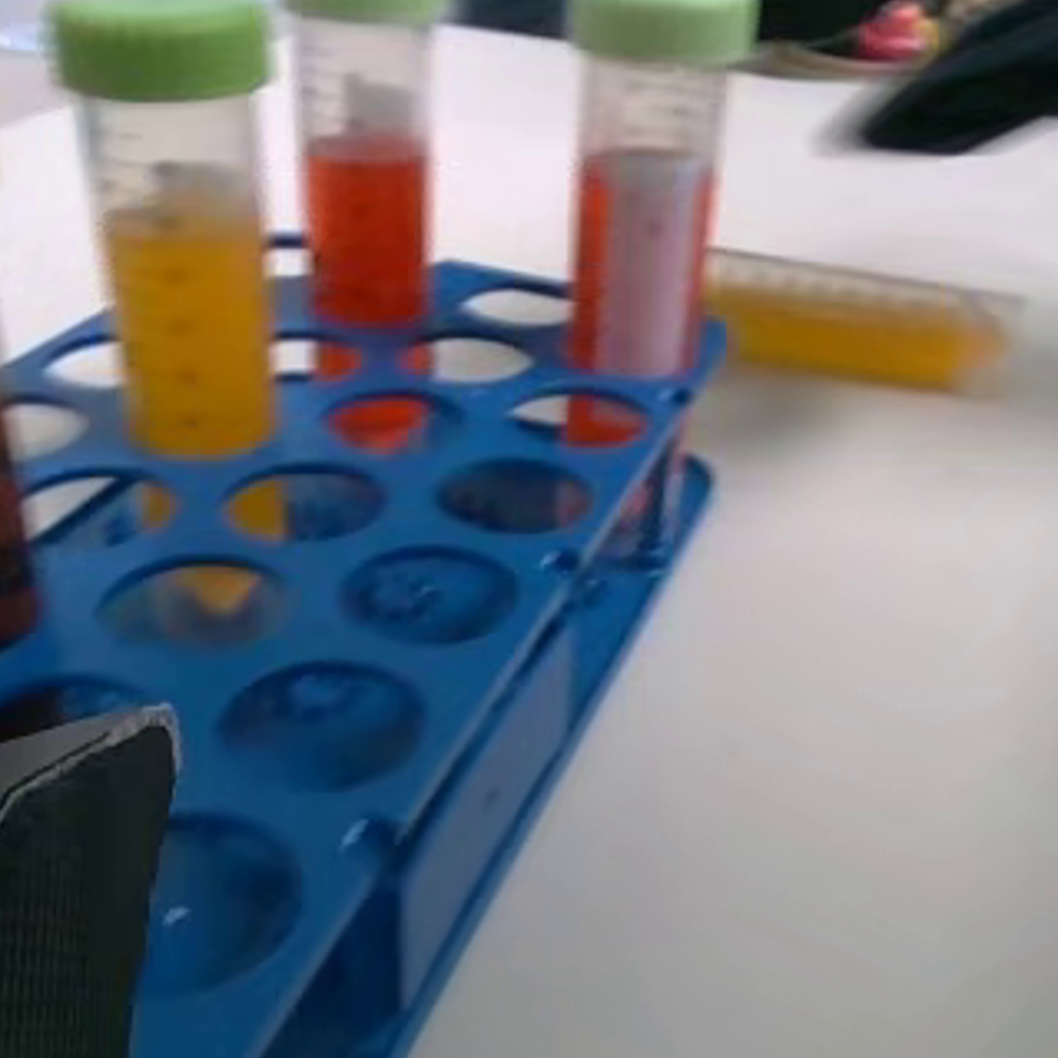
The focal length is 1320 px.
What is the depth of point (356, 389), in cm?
26.9
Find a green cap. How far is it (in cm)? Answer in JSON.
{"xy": [164, 38], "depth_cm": 20.1}
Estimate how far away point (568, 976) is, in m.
0.201
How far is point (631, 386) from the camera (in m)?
0.272
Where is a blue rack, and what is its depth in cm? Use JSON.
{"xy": [386, 691], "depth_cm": 18.8}
